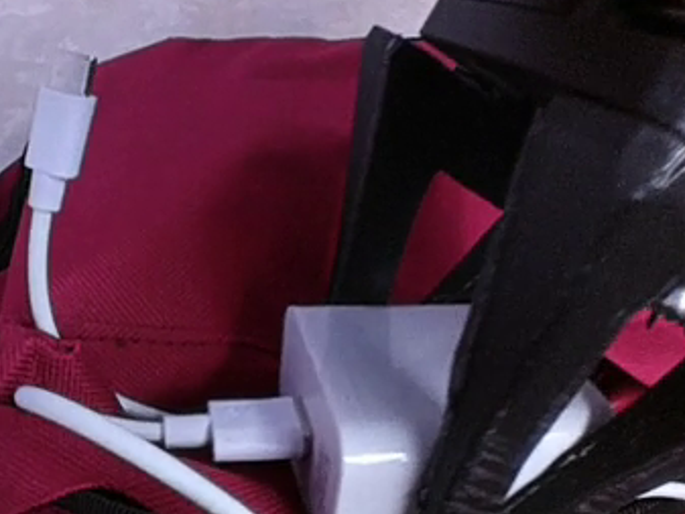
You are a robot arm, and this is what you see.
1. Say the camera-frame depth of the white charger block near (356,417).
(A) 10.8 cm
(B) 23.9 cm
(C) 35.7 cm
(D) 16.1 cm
(A) 10.8 cm
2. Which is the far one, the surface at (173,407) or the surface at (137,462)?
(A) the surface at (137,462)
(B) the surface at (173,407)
(B) the surface at (173,407)
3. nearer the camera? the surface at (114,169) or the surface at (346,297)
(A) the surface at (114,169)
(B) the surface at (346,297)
(B) the surface at (346,297)
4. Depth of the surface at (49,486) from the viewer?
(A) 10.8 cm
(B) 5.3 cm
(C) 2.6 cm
(A) 10.8 cm
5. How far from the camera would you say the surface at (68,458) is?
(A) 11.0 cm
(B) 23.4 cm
(A) 11.0 cm
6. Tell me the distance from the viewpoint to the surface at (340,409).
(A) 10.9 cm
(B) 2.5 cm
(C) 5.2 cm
(A) 10.9 cm
